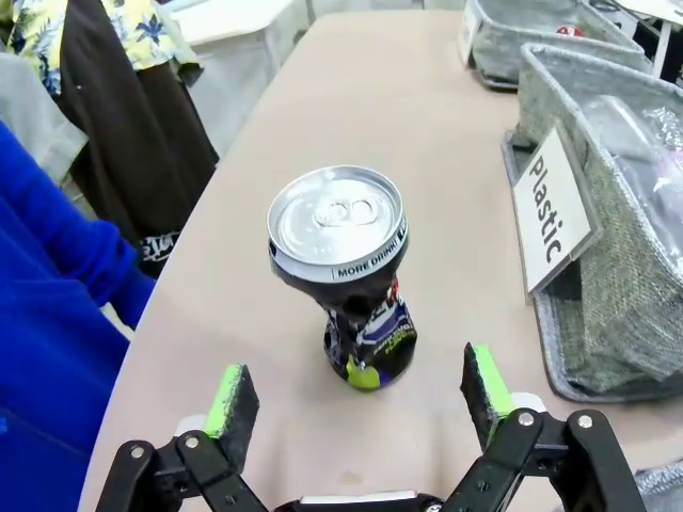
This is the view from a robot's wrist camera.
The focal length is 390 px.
> Distance of the surface at (131, 435) from the lens? No need to be exact. Reply in plain English.
That's 22cm.
> If you stretched a string from the dark can at (351, 278) straight to the surface at (131, 435), how long would it be? No need to be exact. Reply in plain English.
About 21cm, straight-line.
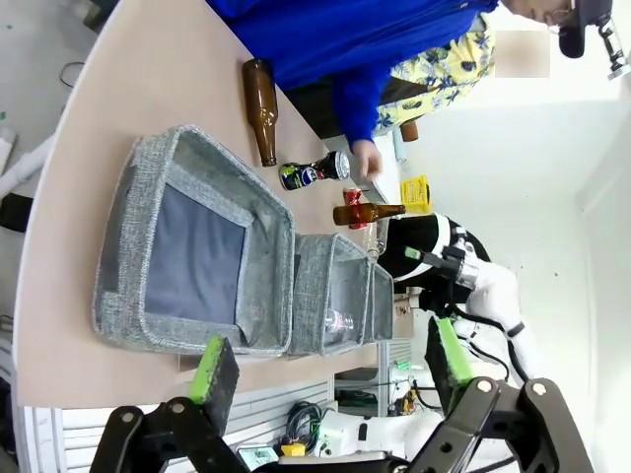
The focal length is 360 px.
> Distance of the dark Pepsi can at (315, 172) from the lens? No need to be exact. Reply in plain English.
That's 67cm.
> If you stretched a string from the surface at (198, 137) straight to the dark Pepsi can at (315, 172), how long would it be? No need to be exact. Reply in plain English.
About 34cm, straight-line.
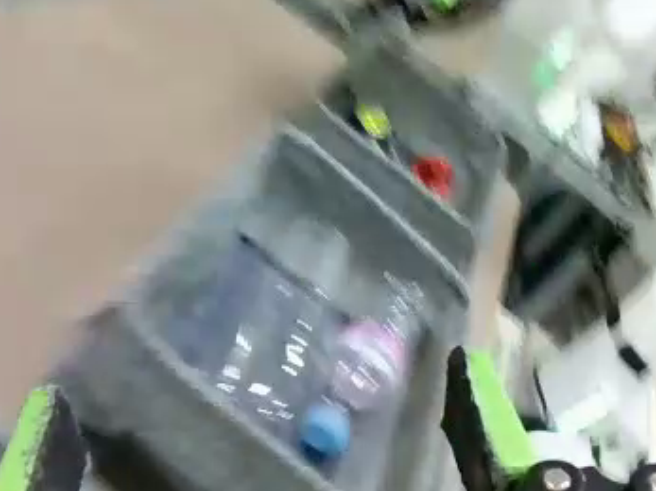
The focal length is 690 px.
> Distance of the surface at (116, 6) from the lens? No need to be exact. Reply in plain English.
That's 73cm.
> If you stretched a string from the surface at (261, 461) straight to the surface at (568, 225), how long would it be? No need to be exact. Reply in plain English.
About 199cm, straight-line.
